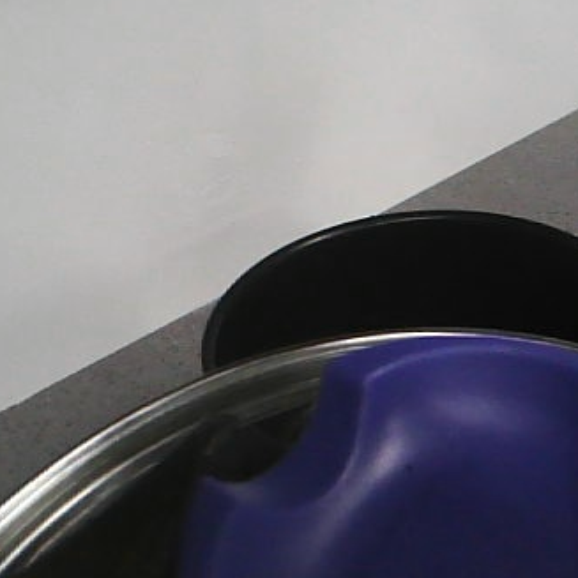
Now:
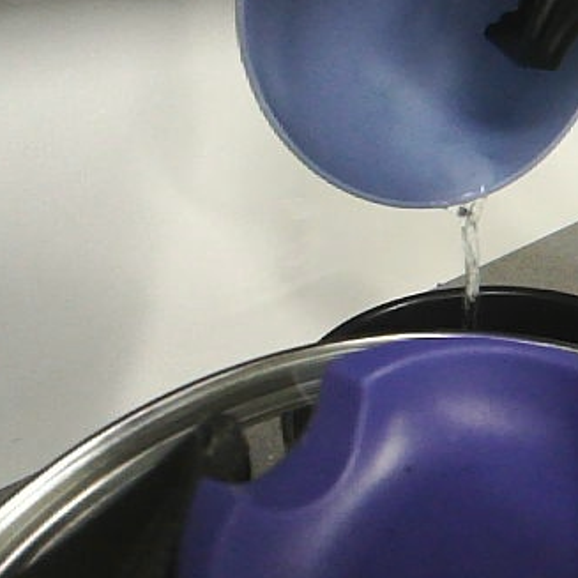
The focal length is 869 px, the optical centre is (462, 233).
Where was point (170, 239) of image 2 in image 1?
[80, 184]
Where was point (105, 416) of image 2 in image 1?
[27, 371]
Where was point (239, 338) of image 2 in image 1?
[165, 283]
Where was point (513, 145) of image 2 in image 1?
moved
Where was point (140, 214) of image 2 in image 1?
[44, 159]
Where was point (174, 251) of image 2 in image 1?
[85, 196]
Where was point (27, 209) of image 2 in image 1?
out of view
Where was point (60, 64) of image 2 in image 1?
out of view
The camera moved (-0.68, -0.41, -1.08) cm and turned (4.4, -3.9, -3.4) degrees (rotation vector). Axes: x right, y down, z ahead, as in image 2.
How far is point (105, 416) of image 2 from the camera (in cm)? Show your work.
In image 1: (27, 371)
Lens distortion: too large to triangulate
Depth by eye ~ 52.0 cm
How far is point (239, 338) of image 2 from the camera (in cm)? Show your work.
In image 1: (165, 283)
Lens distortion: small
Corrected for the turn = (165, 283) rotated by (-4.4, 3.9, 3.4) degrees = (224, 333)
Disparity in x = 224 - 239 = -15 px
Pixels from centre = 224 - 462 = -238 px
Depth = (focal length * move right - pixels from centre * move ahead) / disparity = (869 * (-0.68) - (-238) * (-1.08)) / (-15) = (-590.92 - 257.04) / (-15) = -847.96 / (-15) = 56.5 cm
